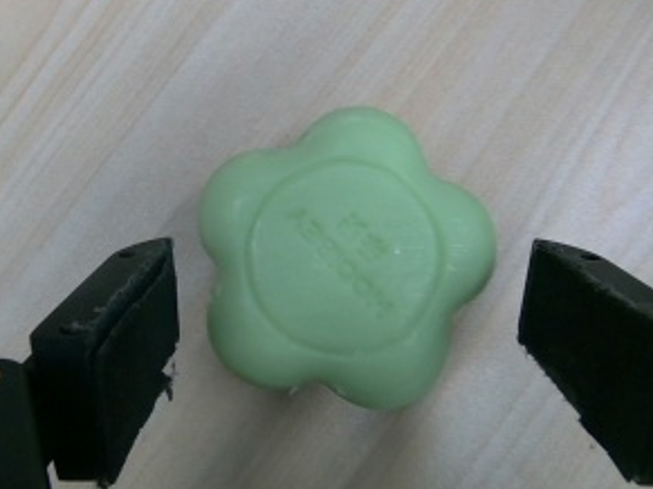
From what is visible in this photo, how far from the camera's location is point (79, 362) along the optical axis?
2.47 inches

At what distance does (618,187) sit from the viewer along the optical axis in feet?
0.447

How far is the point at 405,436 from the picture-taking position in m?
0.131

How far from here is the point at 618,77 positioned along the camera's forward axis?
138mm

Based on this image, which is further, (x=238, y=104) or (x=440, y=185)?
(x=238, y=104)

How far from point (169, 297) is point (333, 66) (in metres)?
0.083

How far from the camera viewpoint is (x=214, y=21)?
137mm

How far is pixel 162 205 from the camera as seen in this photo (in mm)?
133

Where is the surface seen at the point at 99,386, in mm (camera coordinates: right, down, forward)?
(-30, 19, 64)

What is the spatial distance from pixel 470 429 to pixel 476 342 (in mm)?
23

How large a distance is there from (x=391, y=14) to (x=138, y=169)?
0.084m

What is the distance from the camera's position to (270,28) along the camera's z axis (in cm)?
13.7

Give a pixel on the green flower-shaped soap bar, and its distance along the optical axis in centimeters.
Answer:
[346, 254], 9.6 centimeters

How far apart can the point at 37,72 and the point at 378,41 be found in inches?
3.84

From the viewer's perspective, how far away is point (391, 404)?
99 millimetres

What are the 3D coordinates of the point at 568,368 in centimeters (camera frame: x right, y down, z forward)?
(4.2, 2.1, 8.5)
